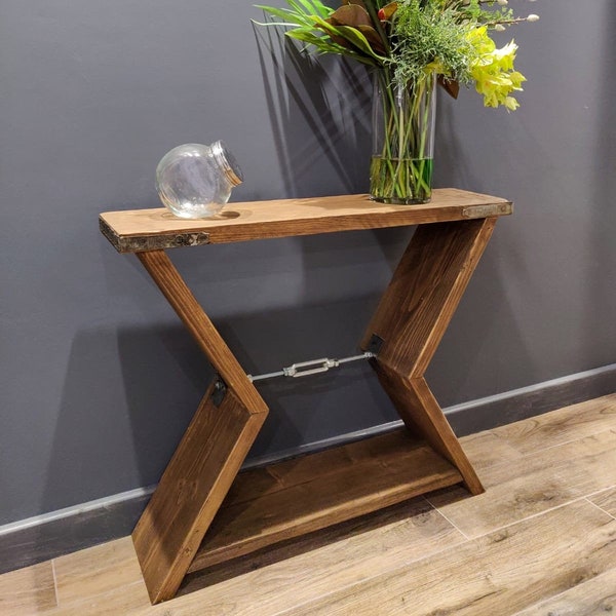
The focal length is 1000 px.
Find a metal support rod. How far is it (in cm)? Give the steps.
Location: (309, 369)
Opposite edges: (248, 380), (375, 354)
Size in the image = sqrt((375 - 248)^2 + (380 - 354)^2) = 130 px
Real size: about 29.3 cm
Distance = focal length * real size / size in the image = 1000 * 29.3 / 130 = 225.4 cm
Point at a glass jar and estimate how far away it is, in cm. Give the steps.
Location: (197, 179)
Opposite edges: (158, 195), (236, 162)
Size in the image = sqrt((236 - 158)^2 + (195 - 162)^2) = 85 px
Real size: about 16.0 cm
Distance = focal length * real size / size in the image = 1000 * 16.0 / 85 = 188.2 cm
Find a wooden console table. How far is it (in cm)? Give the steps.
Location: (238, 411)
Opposite edges: (155, 602), (441, 189)
Size in the image = sqrt((441 - 155)^2 + (602 - 189)^2) = 502 px
Real size: about 108.6 cm
Distance = focal length * real size / size in the image = 1000 * 108.6 / 502 = 216.3 cm
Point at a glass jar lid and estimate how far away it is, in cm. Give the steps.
Location: (227, 162)
Opposite edges: (215, 142), (239, 183)
Size in the image = sqrt((239 - 215)^2 + (183 - 142)^2) = 48 px
Real size: about 9.1 cm
Distance = focal length * real size / size in the image = 1000 * 9.1 / 48 = 189.6 cm
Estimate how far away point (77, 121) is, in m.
1.998
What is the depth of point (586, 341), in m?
2.823
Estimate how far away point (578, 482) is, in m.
2.415
